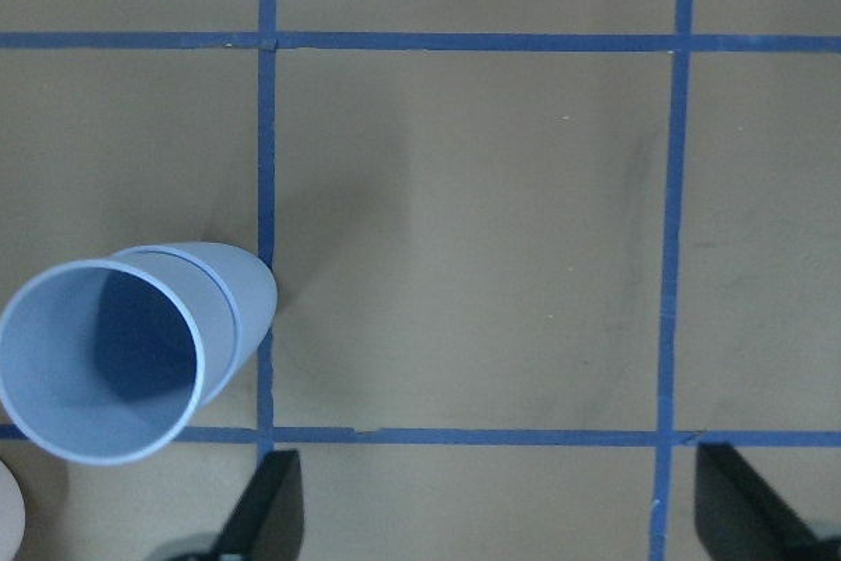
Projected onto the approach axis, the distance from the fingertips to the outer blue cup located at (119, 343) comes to 163 millimeters.
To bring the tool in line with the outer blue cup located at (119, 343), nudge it left.
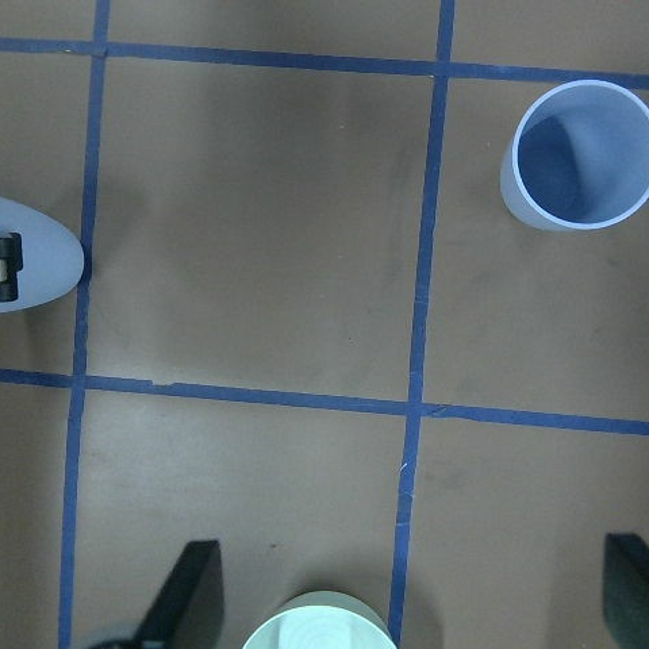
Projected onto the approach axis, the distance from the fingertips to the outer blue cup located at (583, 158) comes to 268 millimeters.
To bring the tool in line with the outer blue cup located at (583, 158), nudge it right.
